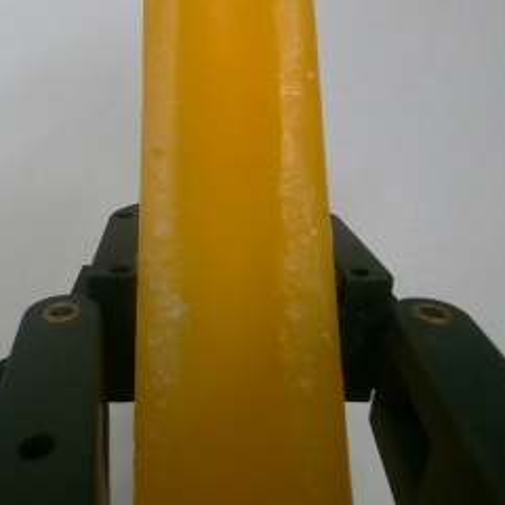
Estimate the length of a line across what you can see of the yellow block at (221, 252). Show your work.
Real size ~ 3.2 cm
Edges: (139, 252), (331, 252)
Size in pixels = 331 - 139 = 192 px
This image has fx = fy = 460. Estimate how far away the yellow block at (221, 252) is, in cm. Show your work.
Distance from the camera = focal length * real size / size in pixels = 460 * 3.2 / 192 = 7.7 cm
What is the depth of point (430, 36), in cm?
24.8
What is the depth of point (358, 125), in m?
0.23
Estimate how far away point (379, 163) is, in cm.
22.3
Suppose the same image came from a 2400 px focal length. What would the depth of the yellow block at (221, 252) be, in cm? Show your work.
Distance from the camera = focal length * real size / size in pixels = 2400 * 3.2 / 192 = 40.0 cm
